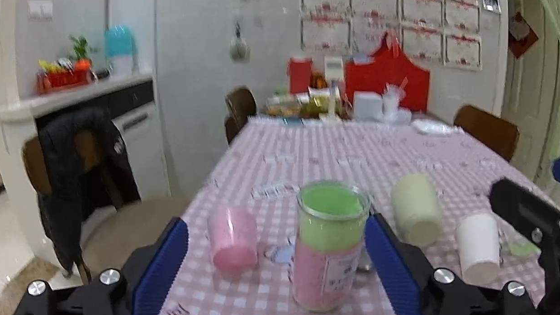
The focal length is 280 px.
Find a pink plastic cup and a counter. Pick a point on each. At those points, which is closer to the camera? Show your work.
Pink plastic cup: pixel (233, 238), depth ≈ 31.1 cm
Counter: pixel (78, 97), depth ≈ 89.8 cm
Compare the depths: 31.1 < 89.8
Answer: pink plastic cup
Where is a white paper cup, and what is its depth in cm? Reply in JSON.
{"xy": [477, 249], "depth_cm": 26.3}
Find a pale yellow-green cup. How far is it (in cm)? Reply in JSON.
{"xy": [416, 208], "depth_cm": 34.2}
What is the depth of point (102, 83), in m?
1.061
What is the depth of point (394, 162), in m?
0.648
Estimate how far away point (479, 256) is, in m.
0.252
